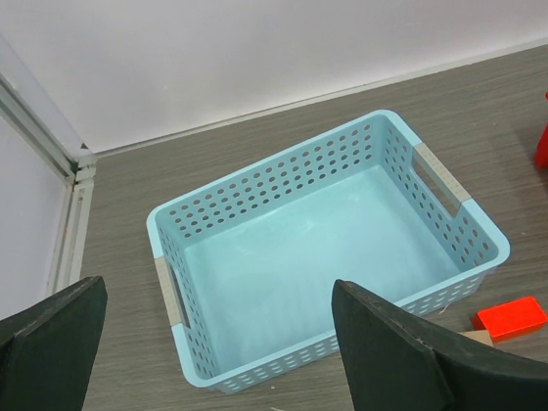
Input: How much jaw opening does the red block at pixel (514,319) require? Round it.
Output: approximately 1 inch
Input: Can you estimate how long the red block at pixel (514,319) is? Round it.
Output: approximately 2 inches
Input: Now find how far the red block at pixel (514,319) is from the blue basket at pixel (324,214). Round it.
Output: approximately 8 inches
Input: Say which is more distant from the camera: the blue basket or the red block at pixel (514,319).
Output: the blue basket
